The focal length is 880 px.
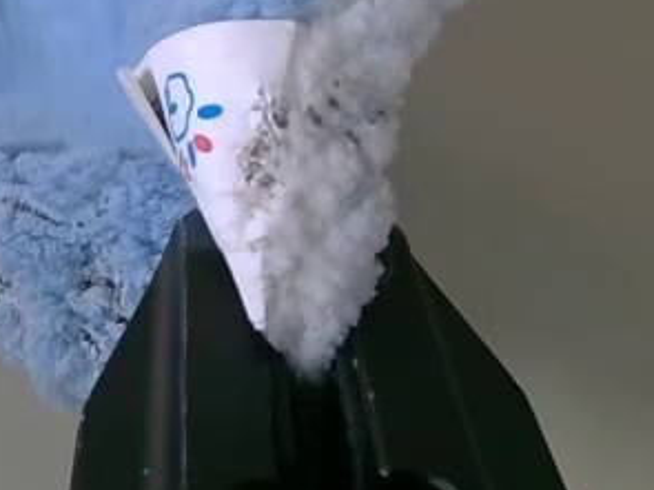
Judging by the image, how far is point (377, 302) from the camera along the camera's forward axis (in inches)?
2.72

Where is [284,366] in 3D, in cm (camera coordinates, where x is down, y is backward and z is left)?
(0.9, -6.7, 0.3)

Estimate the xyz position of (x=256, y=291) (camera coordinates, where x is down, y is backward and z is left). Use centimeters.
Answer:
(0.3, -6.7, 0.5)

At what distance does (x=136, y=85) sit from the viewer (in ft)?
0.296

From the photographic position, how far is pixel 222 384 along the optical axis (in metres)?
0.063

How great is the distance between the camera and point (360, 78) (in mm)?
76

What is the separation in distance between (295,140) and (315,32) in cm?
1.2

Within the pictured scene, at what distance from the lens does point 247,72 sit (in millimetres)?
74

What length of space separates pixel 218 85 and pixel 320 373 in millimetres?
26

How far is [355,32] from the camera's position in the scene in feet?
0.256

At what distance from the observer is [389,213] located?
0.073 m

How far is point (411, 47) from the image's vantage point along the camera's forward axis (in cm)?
8.1

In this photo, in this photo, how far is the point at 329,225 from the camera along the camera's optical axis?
2.76 inches

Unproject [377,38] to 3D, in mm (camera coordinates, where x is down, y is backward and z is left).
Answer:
(-18, -79, -5)
